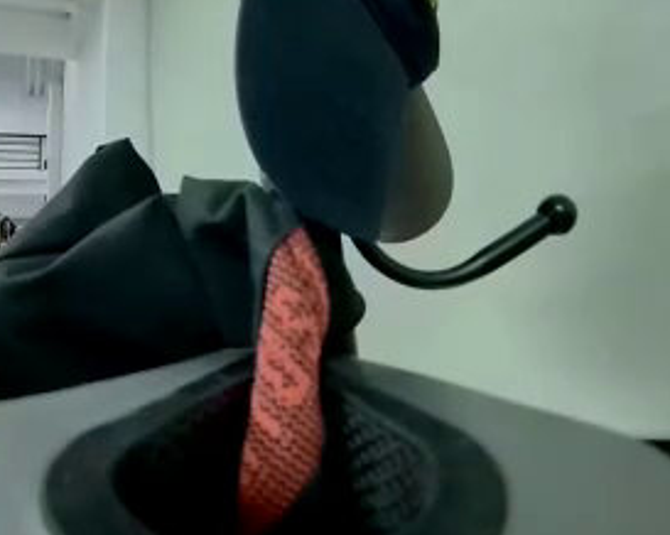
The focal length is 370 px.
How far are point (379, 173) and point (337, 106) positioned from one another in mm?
36

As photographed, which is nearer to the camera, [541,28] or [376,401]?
[376,401]

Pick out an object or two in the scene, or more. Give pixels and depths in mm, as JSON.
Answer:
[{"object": "navy cap", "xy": [344, 18], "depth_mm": 111}, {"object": "red strip", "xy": [288, 379], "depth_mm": 96}]

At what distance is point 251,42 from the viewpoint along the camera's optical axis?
101mm

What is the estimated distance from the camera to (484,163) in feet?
1.56

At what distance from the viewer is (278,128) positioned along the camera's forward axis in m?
0.11

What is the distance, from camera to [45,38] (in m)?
1.86

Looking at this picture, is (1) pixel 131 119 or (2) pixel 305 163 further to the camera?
(1) pixel 131 119

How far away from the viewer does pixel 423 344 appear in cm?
59.8

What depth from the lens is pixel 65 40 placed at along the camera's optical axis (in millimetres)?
1959

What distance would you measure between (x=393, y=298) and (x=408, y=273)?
446mm

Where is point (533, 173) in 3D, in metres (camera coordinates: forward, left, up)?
(0.434, -0.251, 0.107)

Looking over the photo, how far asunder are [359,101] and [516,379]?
48.9 centimetres

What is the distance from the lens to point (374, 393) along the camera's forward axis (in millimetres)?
95

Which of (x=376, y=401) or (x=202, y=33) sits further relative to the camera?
(x=202, y=33)

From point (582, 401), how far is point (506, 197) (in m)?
0.27

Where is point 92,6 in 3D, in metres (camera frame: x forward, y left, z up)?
(1.642, 1.542, 1.589)

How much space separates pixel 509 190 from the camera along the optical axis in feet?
1.51
